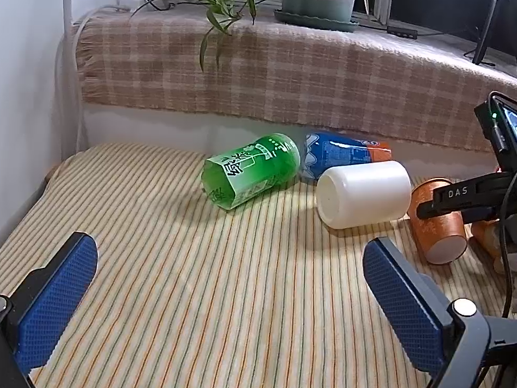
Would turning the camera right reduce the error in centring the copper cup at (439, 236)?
Yes
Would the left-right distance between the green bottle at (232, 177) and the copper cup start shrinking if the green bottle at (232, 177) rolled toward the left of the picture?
No
